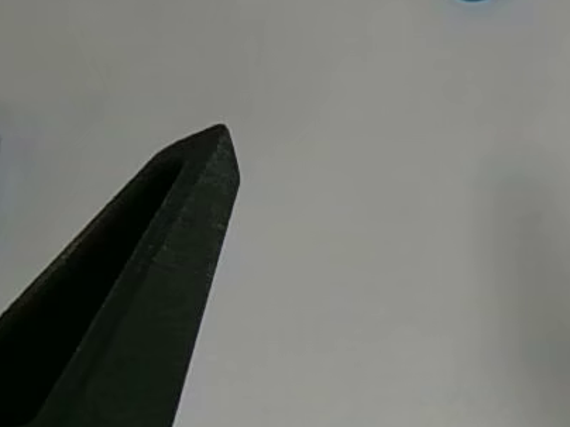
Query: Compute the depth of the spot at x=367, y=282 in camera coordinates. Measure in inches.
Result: Around 9.1 in
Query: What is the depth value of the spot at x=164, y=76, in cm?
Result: Around 27.2 cm
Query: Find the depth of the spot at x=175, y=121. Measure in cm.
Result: Around 26.6 cm
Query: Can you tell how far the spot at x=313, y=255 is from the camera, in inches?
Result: Around 9.4 in
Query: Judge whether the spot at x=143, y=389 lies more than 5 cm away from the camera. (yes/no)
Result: Yes
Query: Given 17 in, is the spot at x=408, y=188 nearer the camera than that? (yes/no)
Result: Yes
